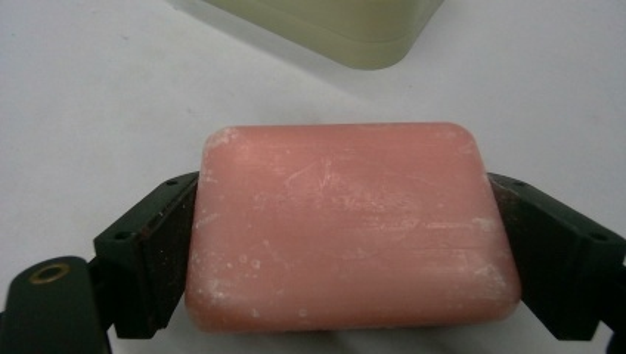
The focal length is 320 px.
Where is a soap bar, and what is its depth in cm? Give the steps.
Location: (349, 238)
Edge pixels: (193, 230), (500, 223)
Size in pixels = √((500 − 193)² + (230 − 223)²) = 307 px
Real size ≈ 7.0 cm
Depth = focal length × real size / size in pixels = 320 × 7.0 / 307 = 7.3 cm
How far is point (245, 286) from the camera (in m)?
0.065
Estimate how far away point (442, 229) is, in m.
0.071
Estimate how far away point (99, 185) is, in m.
0.110
